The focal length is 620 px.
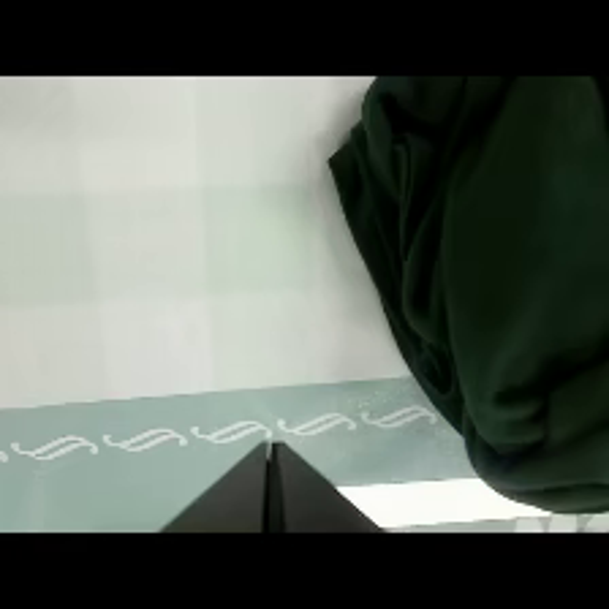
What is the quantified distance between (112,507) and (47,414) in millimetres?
54

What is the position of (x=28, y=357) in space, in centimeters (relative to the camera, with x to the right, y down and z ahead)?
(-9.5, 0.8, 25.0)

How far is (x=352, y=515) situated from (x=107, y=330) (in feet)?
0.477

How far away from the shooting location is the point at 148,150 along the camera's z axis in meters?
0.229

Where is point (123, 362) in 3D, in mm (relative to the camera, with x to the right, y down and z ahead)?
(-58, 10, 257)

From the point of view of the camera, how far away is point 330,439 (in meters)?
0.285

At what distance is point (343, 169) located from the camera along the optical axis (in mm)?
235

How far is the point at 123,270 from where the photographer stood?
0.243 m

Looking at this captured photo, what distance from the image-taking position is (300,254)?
0.251m

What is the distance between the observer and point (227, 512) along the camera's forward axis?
0.141 m

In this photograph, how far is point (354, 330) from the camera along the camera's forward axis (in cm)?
26.8

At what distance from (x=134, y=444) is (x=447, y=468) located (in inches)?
5.83

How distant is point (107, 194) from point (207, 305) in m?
0.058

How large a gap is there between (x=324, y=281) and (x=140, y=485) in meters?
0.123

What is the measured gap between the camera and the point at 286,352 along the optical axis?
0.873 ft

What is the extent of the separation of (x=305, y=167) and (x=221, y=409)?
0.108 m

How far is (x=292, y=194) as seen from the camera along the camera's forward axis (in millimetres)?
243

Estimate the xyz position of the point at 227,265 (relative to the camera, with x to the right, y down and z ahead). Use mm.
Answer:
(-15, -29, 248)
